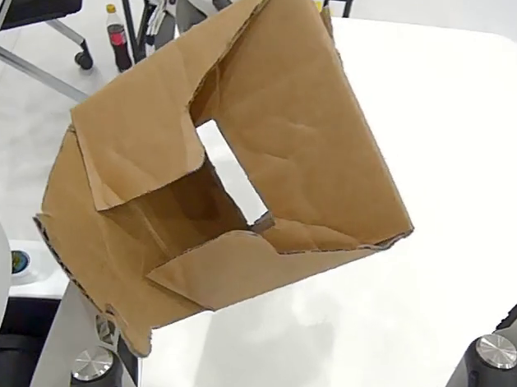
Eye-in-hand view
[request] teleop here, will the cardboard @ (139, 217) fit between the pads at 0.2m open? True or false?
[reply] true
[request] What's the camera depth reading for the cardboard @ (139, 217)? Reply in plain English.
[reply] The camera is 0.122m from the cardboard @ (139, 217).
